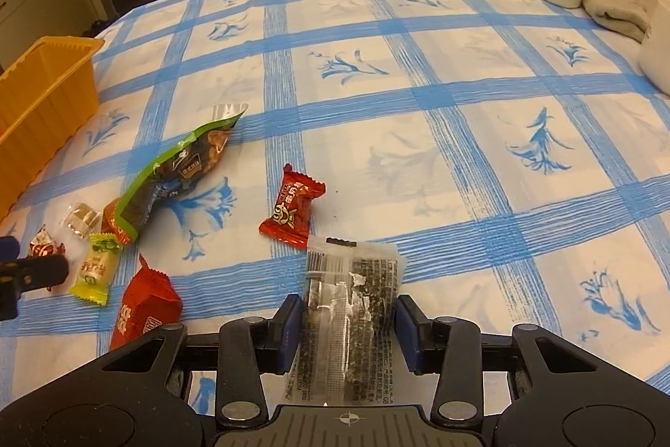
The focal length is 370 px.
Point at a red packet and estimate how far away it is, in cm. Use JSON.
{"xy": [288, 224], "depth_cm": 19.3}
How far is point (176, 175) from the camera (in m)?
0.208
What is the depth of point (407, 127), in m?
0.240
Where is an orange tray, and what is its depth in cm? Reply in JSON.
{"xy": [40, 101], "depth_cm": 21.5}
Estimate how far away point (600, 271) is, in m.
0.171
